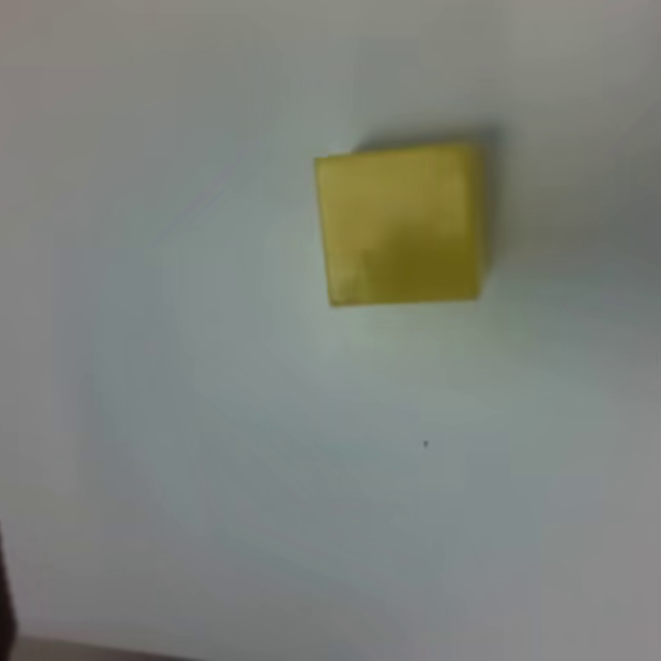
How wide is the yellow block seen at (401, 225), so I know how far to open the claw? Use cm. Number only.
4.5
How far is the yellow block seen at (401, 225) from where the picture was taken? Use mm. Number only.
238
